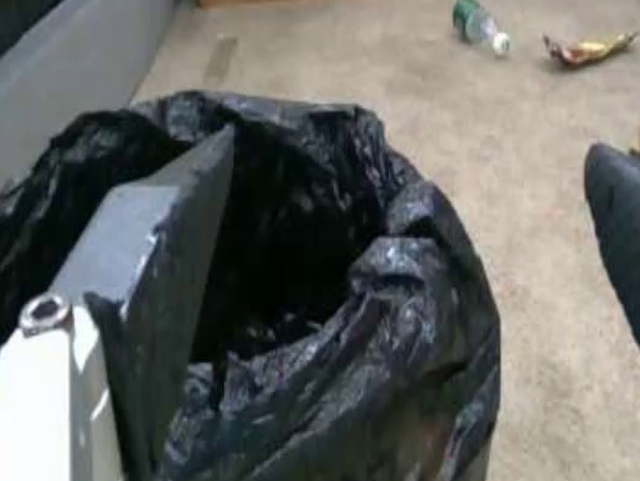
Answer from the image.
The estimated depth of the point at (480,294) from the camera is 29.5 centimetres.
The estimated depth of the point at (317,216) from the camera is 41.3 centimetres.
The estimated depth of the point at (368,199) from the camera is 36.9 centimetres.
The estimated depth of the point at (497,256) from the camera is 73.9 centimetres.
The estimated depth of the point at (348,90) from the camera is 110.7 centimetres.
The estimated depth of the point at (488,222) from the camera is 79.3 centimetres.
